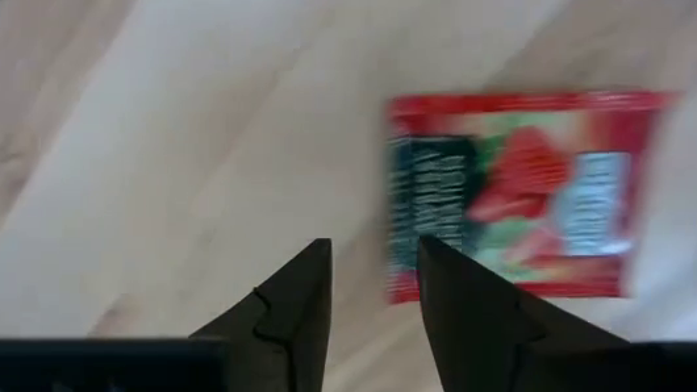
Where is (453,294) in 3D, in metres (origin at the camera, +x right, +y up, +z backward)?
(0.019, -0.018, -0.081)

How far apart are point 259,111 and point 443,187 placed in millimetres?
60

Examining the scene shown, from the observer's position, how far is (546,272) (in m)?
0.14

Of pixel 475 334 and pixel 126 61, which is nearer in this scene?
pixel 475 334

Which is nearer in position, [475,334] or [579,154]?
[475,334]

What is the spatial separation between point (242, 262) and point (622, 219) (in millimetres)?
124

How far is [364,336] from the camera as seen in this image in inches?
6.16

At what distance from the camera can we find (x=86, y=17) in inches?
4.51

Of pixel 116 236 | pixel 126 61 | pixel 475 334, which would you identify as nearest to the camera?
pixel 475 334

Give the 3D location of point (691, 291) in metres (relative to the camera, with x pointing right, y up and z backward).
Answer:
(0.117, -0.033, -0.148)

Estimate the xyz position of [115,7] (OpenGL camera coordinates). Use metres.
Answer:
(-0.064, 0.052, -0.114)

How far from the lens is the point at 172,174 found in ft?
0.43

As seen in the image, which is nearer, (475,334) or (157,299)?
(475,334)

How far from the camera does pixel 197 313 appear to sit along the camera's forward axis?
153 millimetres

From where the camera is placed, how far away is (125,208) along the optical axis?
5.40 inches

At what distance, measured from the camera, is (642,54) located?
4.64 inches

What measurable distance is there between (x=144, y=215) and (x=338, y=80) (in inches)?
3.03

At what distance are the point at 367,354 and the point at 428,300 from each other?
7.5cm

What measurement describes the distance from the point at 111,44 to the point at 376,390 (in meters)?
0.15

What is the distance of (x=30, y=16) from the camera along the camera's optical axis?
0.11 meters

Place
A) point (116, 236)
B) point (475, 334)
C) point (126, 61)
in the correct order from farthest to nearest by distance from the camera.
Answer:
1. point (116, 236)
2. point (126, 61)
3. point (475, 334)

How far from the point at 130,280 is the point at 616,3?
0.17 meters

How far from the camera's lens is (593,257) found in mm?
141
